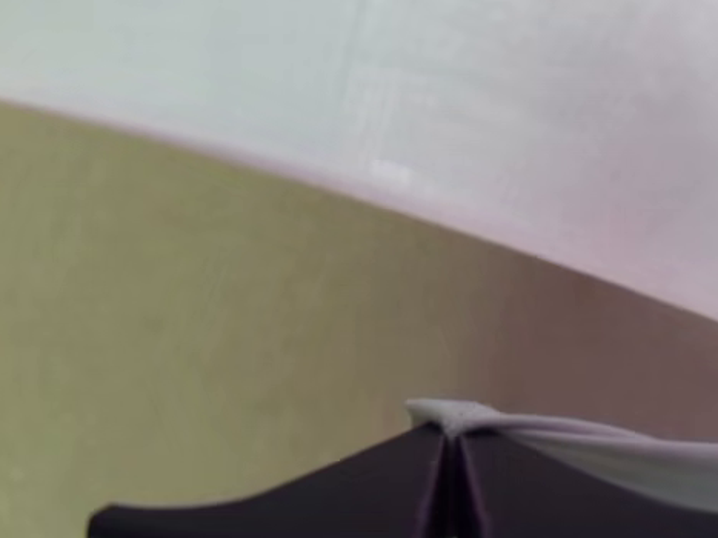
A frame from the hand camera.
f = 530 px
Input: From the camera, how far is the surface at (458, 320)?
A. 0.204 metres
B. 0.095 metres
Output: A
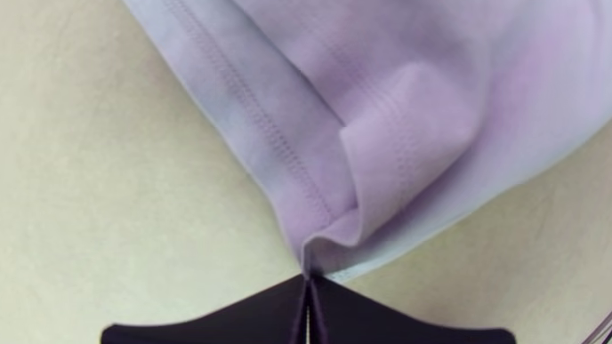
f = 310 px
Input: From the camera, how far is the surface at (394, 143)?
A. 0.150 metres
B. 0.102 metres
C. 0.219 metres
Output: B
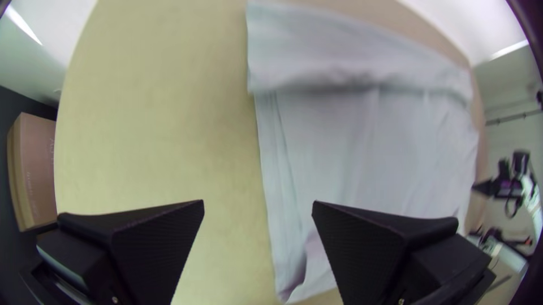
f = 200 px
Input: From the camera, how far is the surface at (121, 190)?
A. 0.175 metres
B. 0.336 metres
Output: A
